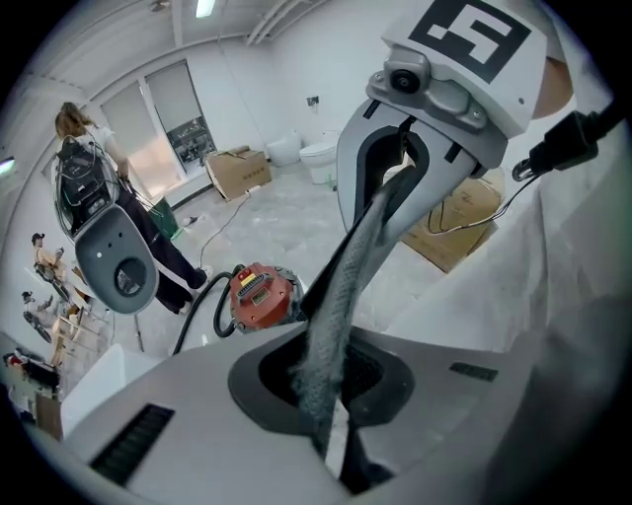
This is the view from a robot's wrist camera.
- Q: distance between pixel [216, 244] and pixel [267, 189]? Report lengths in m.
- About 1.06 m
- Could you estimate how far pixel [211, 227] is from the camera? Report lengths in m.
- About 1.58 m
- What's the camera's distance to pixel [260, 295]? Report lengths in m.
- About 0.47 m
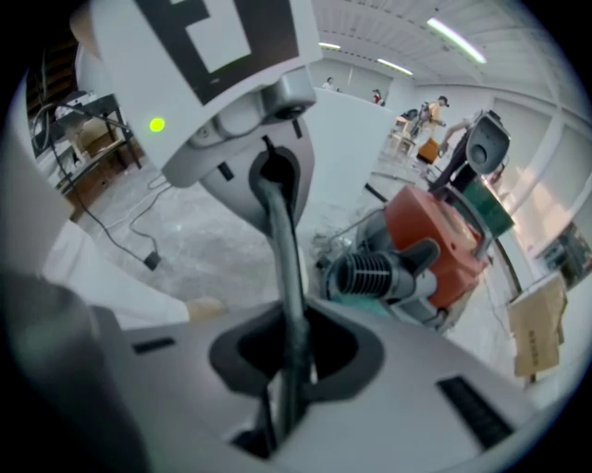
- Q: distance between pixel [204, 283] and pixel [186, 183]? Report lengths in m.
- About 0.50 m
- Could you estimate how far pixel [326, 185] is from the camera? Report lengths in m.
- About 0.76 m
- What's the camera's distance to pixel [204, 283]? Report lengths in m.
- About 0.45 m
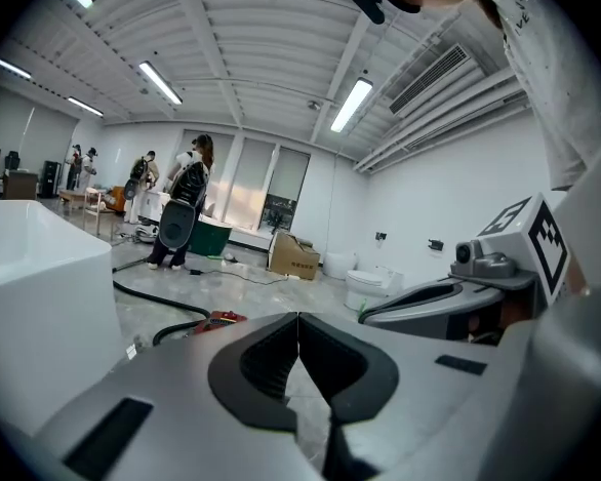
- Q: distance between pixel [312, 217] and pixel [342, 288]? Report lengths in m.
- About 1.78 m
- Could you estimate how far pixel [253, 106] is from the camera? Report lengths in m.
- About 2.47 m
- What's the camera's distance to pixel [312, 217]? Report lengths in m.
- About 3.59 m
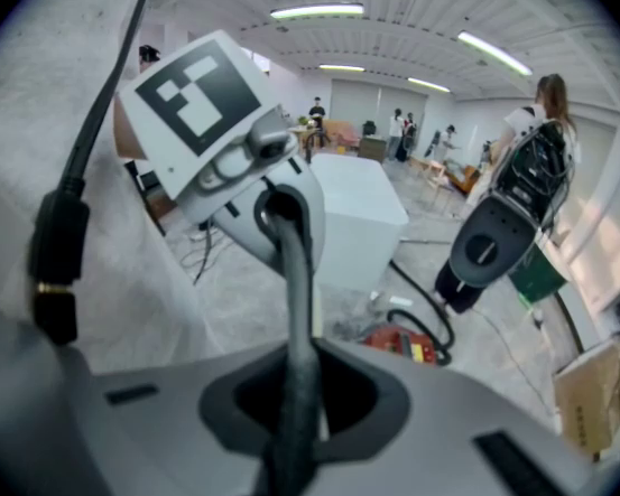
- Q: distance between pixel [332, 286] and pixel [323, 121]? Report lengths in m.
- About 6.44 m
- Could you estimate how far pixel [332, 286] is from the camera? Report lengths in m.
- About 1.17 m
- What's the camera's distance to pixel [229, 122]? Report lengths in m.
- About 0.08 m
